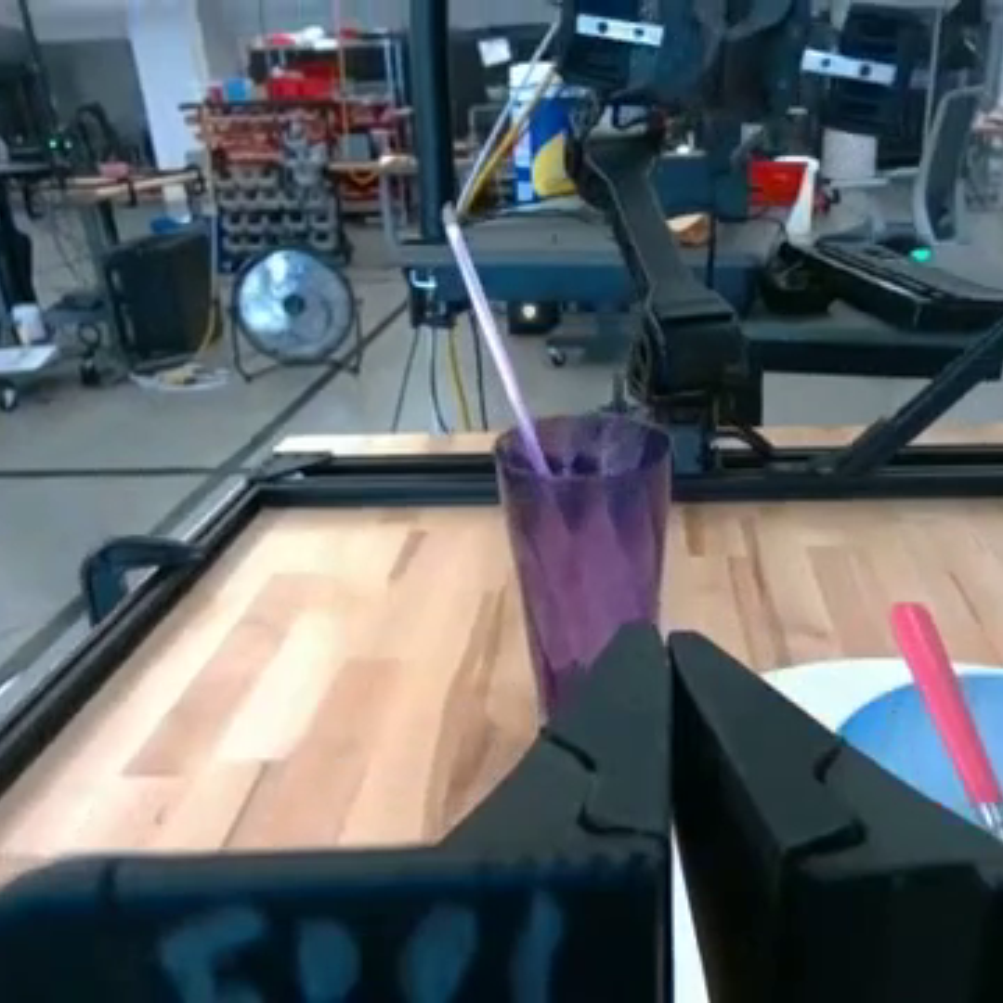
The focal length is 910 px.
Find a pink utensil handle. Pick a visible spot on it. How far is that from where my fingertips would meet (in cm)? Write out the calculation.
Where the fingertips would meet: at (676, 667), depth ≈ 11.0 cm
Pink utensil handle: at (915, 631), depth ≈ 40.9 cm
Forward = object depth − fingertip depth = 40.9 − 11.0 = 29.9 cm
Right of the fingertips ≈ 13.6 cm
Down from the fingertips ≈ 3.6 cm
Total distance = √(forward² + right² + down²) = √(29.9² + 13.6² + 3.6²) = 33.0 cm
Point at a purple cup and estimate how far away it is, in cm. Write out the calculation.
Location: (589, 511)
Edge pixels: (518, 573), (665, 544)
Size in the image = √((665 − 518)² + (573 − 544)²) = 150 px
True size ≈ 7.4 cm
Depth = focal length × true size / size in the image = 910 × 7.4 / 150 = 44.9 cm
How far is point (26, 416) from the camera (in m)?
3.866
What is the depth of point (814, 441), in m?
0.867
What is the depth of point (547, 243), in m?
1.106
